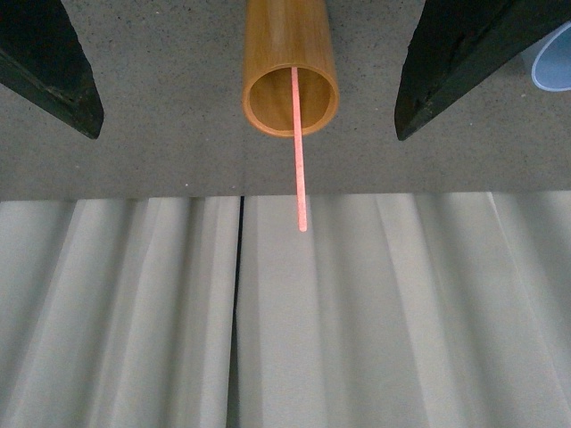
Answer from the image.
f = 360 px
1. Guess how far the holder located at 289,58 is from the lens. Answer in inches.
around 10.3in
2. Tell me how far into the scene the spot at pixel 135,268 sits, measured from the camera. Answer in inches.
around 23.3in
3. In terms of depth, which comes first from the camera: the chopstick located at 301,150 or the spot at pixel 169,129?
the chopstick located at 301,150
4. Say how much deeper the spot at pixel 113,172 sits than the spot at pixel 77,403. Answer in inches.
around 3.1in
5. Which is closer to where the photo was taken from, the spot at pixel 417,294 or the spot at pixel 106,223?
the spot at pixel 417,294
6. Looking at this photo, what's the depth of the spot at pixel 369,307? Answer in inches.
around 22.0in
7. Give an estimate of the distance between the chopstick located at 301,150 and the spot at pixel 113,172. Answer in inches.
around 15.9in
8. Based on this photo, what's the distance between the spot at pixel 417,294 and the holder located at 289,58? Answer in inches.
around 17.3in
